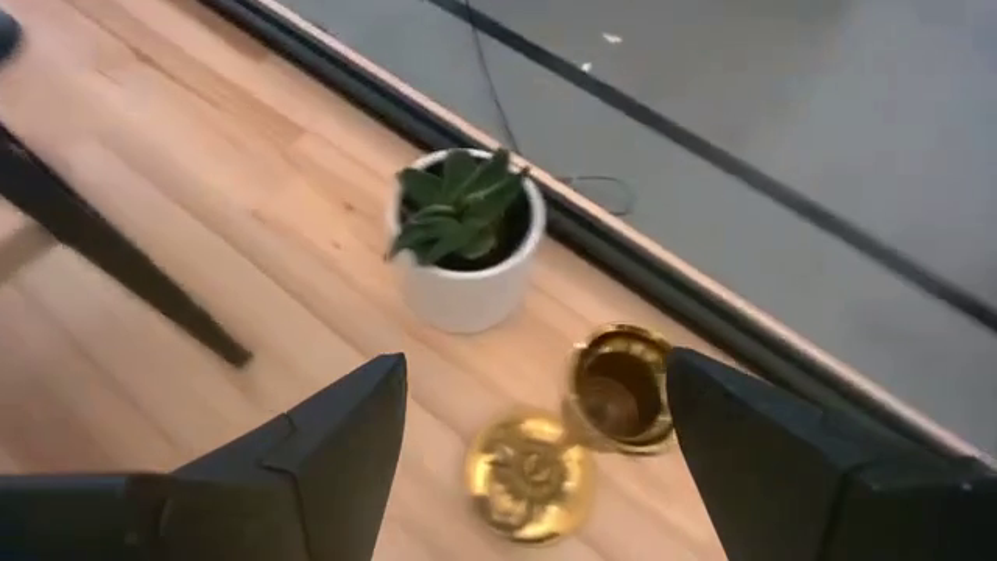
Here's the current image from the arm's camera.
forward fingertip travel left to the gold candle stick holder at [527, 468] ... 11.3 cm
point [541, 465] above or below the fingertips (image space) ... below
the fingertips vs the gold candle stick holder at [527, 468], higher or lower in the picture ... higher
